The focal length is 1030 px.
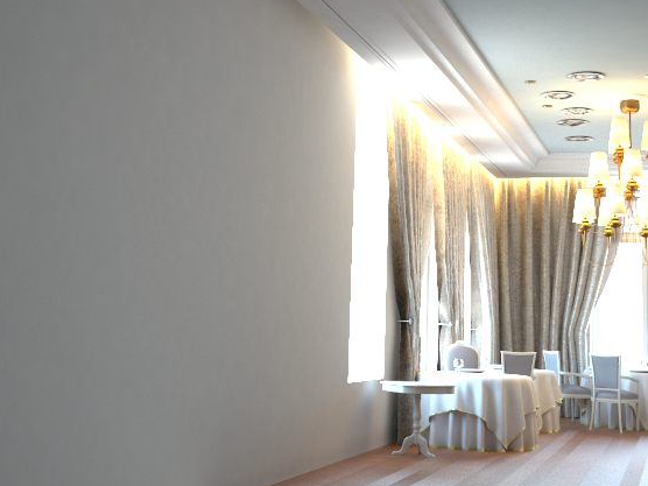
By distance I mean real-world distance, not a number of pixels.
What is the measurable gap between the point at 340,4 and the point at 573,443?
23.3 feet

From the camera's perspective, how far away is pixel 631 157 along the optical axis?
1236 cm

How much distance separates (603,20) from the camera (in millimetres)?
9782

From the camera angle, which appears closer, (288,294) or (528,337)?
(288,294)

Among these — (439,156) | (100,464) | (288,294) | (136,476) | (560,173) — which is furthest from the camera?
(560,173)

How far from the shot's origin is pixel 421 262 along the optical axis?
13003mm

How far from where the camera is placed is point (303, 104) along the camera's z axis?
9.47 meters

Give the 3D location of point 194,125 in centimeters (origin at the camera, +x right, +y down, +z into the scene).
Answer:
(-93, -84, 732)

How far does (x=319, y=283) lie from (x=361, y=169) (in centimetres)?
282

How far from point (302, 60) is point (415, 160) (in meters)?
3.87

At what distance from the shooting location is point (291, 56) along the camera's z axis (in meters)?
9.17

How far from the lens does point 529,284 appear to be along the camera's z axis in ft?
58.7

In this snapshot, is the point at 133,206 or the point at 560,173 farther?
the point at 560,173

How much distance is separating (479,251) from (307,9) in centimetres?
799

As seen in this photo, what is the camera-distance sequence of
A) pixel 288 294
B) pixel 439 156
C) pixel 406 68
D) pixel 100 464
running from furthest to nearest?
pixel 439 156, pixel 406 68, pixel 288 294, pixel 100 464

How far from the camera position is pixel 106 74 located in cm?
618

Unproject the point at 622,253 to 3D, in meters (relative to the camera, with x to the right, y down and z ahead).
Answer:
(6.94, 0.23, 24.16)

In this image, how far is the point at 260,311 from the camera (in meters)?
8.54

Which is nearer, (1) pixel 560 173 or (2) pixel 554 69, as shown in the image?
(2) pixel 554 69

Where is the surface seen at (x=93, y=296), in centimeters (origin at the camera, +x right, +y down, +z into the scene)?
(-135, 31, 609)

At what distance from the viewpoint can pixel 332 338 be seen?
10324 millimetres

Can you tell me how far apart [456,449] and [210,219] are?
222 inches

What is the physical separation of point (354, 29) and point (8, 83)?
188 inches
